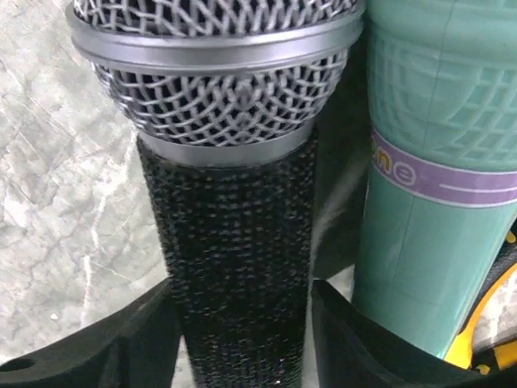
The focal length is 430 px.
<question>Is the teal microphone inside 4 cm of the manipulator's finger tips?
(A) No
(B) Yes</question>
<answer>A</answer>
